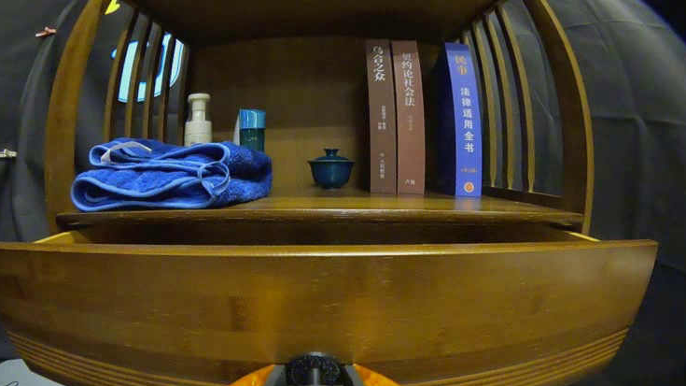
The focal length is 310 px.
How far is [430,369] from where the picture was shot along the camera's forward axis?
0.120 metres

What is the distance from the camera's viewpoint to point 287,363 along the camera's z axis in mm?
113

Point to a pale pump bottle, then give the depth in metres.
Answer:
(197, 120), 0.422 metres

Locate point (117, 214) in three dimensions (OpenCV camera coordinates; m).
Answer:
(-0.190, 0.012, 0.208)

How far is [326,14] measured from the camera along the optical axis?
0.457 meters

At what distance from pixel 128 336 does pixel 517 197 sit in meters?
0.431

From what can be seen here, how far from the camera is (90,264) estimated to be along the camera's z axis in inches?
4.22

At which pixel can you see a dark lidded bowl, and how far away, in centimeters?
(331,168), 45.2 centimeters

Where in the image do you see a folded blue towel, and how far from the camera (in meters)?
(171, 175), 0.226 meters

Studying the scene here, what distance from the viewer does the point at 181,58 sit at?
0.499 metres

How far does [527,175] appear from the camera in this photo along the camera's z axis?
33.7 centimetres

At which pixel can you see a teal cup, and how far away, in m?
[250, 129], 0.424 m

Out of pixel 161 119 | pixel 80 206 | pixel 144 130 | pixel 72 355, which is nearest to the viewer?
pixel 72 355

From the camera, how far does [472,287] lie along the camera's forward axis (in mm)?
123

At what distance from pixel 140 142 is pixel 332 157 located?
277mm

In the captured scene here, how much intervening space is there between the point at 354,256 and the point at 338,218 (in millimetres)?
104

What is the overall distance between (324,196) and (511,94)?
32.3 cm

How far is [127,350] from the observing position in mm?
106

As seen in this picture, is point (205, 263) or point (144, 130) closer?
point (205, 263)

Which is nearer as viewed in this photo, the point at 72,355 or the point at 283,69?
the point at 72,355

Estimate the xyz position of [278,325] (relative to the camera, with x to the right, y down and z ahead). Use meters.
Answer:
(-0.027, 0.063, 0.115)

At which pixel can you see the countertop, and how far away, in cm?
(516, 208), 26.0 cm
